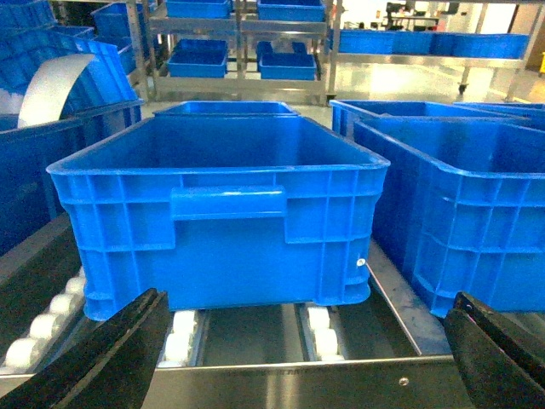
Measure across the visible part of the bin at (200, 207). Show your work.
True size ~ 29.4 cm
Opposite edges: (69, 216), (379, 196)
Size in the image = sqrt((379 - 69)**2 + (216 - 196)**2) = 311 px
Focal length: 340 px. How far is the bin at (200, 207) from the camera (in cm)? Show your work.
Distance = focal length * true size / size in the image = 340 * 29.4 / 311 = 32.1 cm
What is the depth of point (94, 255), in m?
0.327
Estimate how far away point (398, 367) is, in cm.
29.2
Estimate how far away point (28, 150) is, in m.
0.501
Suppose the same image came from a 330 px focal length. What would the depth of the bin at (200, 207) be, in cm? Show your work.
Distance = focal length * true size / size in the image = 330 * 29.4 / 311 = 31.2 cm
